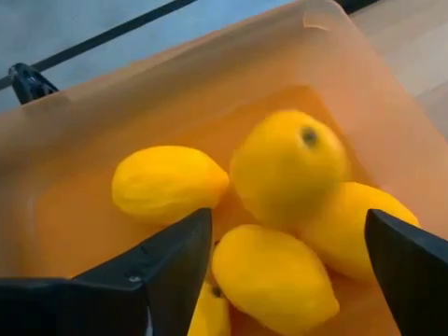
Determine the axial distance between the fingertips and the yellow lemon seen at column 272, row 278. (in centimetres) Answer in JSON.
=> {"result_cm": 2.3}
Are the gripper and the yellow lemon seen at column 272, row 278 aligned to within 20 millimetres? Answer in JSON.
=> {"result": false}
